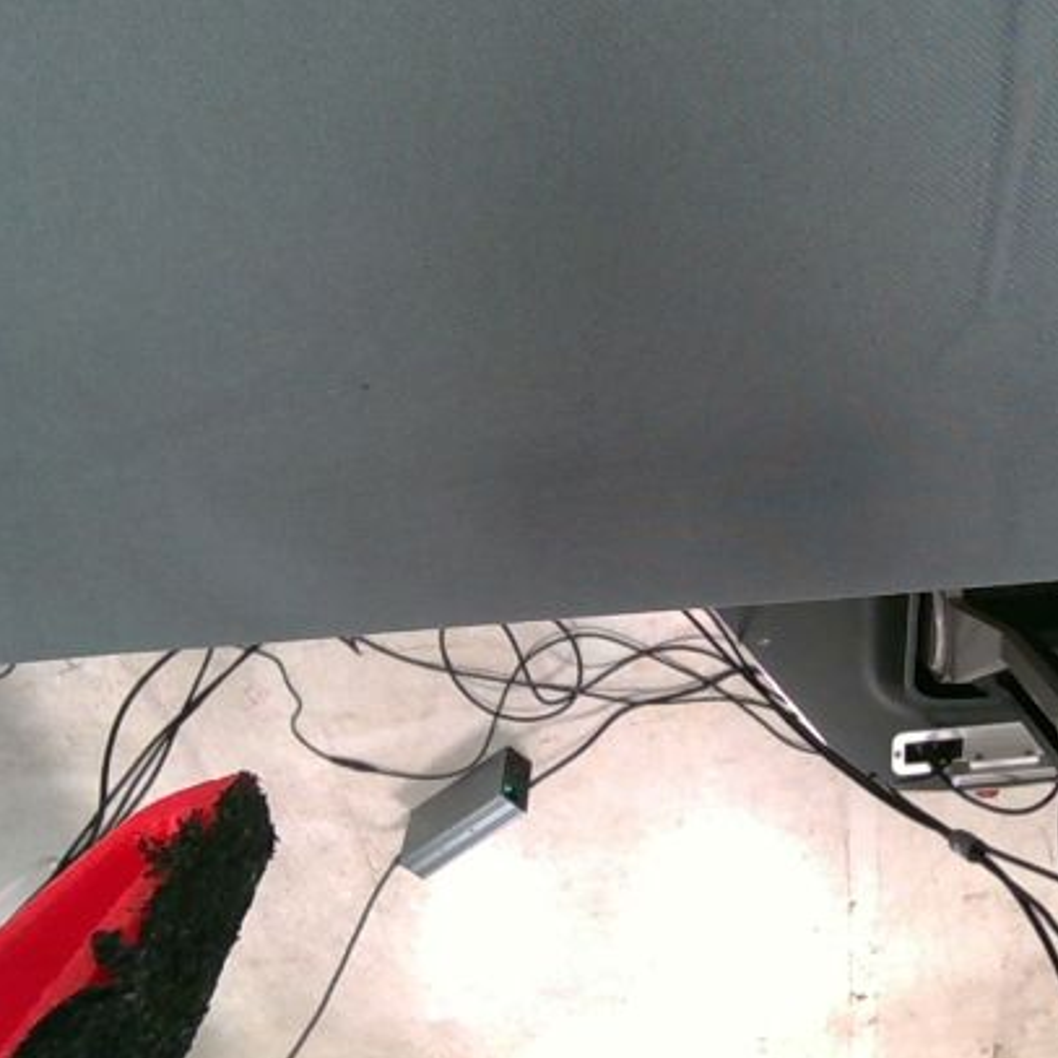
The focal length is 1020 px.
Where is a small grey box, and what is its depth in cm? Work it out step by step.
Position in the image: (466, 812)
Endpoints: (401, 855), (529, 770)
Size in pixels = √((529 − 401)² + (855 − 770)²) = 154 px
True size ≈ 22.9 cm
Depth = focal length × true size / size in pixels = 1020 × 22.9 / 154 = 151.7 cm
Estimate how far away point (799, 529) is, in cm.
22.8
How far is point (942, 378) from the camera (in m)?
0.209
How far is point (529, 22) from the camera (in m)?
0.170
